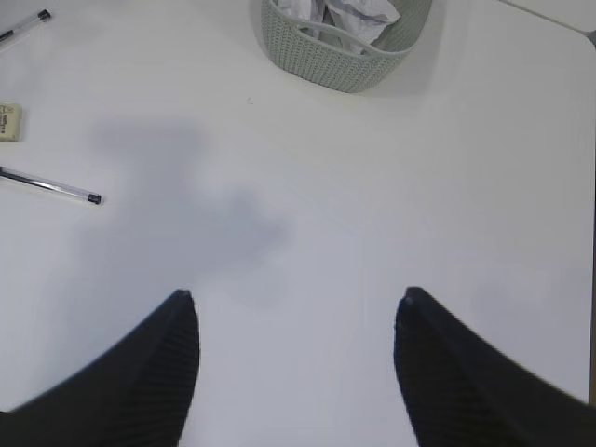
Input: In 3D, how far are the fingertips from the pen seen at column 50, row 186?
A. 133.0 centimeters
B. 67.9 centimeters
C. 17.7 centimeters
D. 34.7 centimeters
Output: D
